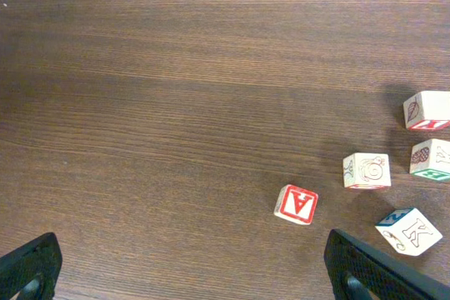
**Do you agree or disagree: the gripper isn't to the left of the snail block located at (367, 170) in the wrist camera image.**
disagree

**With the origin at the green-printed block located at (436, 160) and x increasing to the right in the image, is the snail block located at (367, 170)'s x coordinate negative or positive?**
negative

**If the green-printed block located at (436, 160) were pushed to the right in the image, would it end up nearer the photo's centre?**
no

